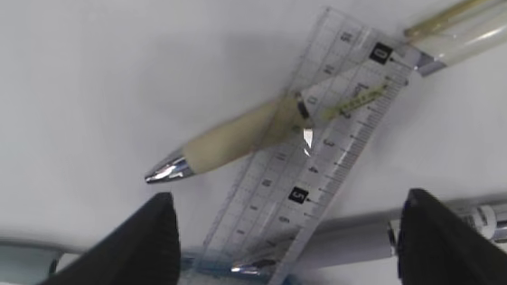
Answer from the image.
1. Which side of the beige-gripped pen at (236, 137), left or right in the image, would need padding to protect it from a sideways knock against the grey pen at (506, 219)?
right
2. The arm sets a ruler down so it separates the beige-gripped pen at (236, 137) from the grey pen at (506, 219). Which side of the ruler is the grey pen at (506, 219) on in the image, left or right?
right
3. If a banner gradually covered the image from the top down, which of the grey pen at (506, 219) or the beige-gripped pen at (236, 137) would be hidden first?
the beige-gripped pen
